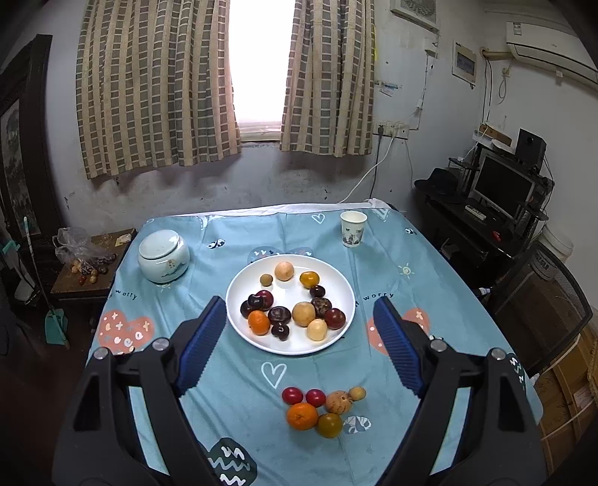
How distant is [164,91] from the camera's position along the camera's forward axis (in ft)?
2.33

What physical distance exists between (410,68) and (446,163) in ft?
2.28

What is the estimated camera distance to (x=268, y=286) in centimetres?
49.4

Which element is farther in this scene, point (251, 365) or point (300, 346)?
point (300, 346)

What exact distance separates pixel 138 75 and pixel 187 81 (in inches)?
13.18

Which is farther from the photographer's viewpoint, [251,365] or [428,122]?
[428,122]

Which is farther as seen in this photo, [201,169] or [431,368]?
[201,169]

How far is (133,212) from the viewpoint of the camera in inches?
41.97

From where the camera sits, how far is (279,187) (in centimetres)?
122.6

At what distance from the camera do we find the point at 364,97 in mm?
897

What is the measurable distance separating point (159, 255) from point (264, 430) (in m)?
0.41

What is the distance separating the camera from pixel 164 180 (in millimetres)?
1034

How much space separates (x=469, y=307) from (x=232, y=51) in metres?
1.30

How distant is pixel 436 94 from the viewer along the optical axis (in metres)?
1.02

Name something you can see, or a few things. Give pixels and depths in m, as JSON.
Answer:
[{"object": "light blue patterned tablecloth", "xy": [209, 419], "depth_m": 0.250}, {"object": "round white ceramic plate", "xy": [239, 288], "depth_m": 0.465}, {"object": "orange mandarin", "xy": [259, 322], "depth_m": 0.375}]

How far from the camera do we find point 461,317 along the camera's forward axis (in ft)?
1.34

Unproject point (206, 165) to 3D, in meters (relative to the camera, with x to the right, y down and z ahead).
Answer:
(-0.471, -0.363, 1.058)

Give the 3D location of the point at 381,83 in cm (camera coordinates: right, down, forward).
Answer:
(43.9, -82.2, 97.7)
